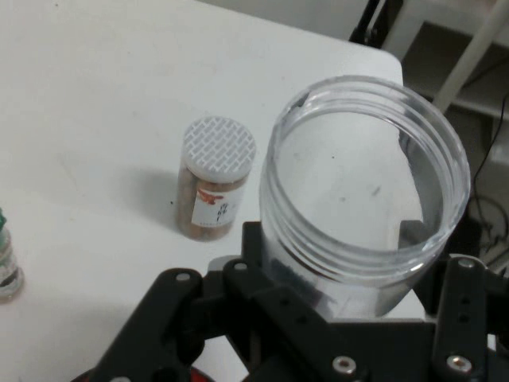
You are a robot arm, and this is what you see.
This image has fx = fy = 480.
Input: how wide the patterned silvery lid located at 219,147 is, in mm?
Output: 60 mm
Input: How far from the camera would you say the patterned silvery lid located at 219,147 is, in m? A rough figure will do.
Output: 0.41 m
